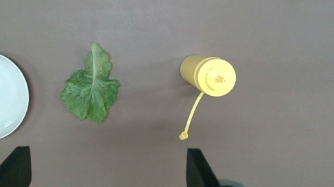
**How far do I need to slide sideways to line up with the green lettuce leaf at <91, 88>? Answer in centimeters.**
Maybe 6.6 cm left.

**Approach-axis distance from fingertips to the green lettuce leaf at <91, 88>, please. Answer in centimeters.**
About 41.5 cm along the axis.

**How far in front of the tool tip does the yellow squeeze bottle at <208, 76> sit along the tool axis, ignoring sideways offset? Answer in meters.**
0.256 m more.

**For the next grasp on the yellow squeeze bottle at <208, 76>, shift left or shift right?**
Right!

